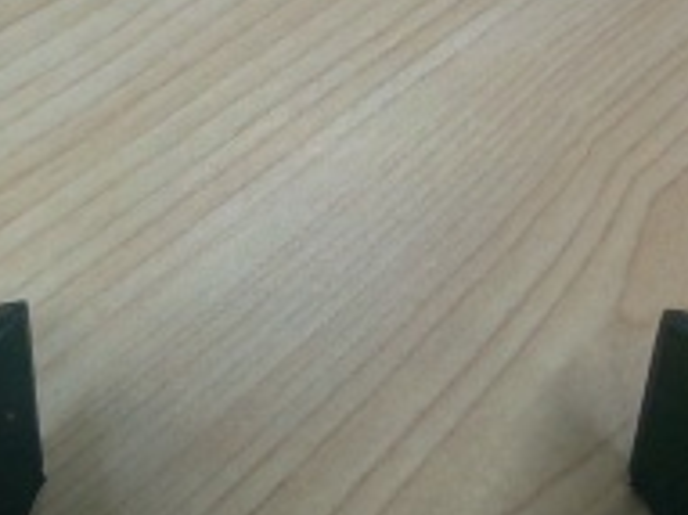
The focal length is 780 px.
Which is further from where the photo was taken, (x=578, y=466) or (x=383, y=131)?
(x=383, y=131)

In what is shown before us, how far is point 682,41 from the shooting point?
5.79 inches

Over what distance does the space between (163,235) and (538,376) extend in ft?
0.188

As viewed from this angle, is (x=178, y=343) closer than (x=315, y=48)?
Yes

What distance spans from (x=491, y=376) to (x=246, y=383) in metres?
0.034

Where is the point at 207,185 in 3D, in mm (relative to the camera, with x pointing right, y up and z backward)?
(-22, 11, -122)

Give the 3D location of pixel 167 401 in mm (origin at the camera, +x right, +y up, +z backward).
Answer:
(-24, -19, -102)

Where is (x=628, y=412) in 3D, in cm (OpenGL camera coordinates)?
(3.8, -2.1, -10.8)

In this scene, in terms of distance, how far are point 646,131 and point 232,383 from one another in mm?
80

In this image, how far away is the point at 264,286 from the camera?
0.113 meters

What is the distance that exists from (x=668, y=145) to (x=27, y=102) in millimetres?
105

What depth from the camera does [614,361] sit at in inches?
4.40

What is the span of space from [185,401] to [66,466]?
0.017m

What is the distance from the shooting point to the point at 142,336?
10.7 centimetres

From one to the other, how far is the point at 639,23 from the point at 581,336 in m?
0.066

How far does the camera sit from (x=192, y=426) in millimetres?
100

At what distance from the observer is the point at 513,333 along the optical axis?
0.113m

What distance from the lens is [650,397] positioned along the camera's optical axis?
0.089 meters

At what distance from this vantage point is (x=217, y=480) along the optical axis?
97 mm

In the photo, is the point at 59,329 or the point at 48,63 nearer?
the point at 59,329

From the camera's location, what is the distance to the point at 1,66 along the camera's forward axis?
131mm
